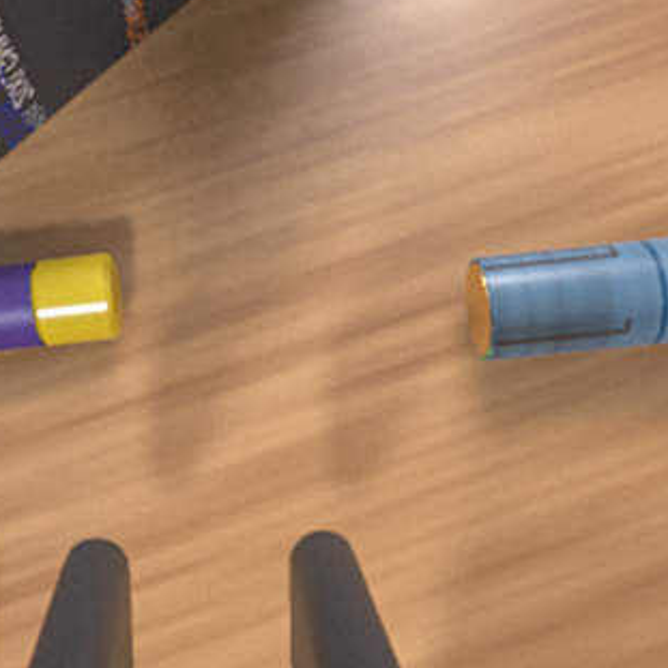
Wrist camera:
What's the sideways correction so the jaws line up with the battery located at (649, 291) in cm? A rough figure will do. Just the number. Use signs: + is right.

7

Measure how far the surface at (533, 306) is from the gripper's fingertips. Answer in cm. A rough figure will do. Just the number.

7

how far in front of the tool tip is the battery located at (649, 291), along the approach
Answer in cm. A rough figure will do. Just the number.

3

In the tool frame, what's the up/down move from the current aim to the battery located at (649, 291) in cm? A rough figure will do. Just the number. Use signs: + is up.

4

